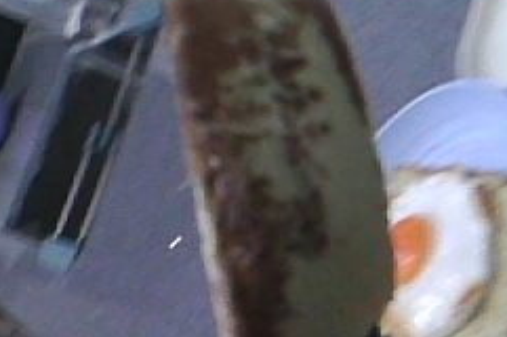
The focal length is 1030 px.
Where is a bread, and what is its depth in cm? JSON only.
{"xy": [289, 190], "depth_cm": 9.0}
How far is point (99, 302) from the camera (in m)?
1.041
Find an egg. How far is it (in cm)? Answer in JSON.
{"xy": [438, 217], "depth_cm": 49.0}
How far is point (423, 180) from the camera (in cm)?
52.6
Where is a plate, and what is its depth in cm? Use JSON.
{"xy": [472, 123], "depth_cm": 52.5}
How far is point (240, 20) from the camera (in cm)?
9.3
